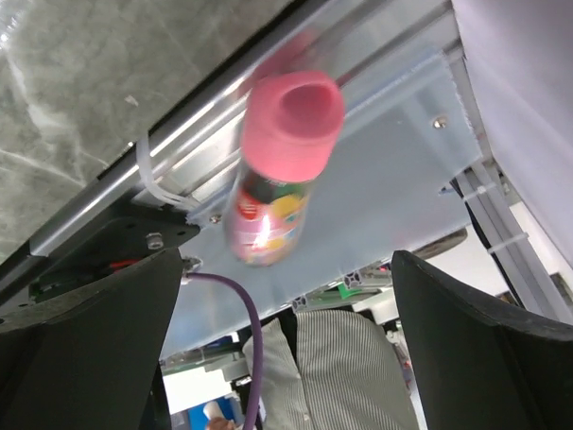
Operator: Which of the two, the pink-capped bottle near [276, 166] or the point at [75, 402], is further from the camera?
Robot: pink-capped bottle near [276, 166]
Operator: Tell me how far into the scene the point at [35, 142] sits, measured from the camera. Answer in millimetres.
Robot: 162
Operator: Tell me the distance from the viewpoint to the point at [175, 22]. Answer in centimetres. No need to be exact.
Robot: 13
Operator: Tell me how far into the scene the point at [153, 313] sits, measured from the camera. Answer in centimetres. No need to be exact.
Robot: 13
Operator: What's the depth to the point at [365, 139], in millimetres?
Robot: 241
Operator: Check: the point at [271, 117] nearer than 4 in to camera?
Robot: no
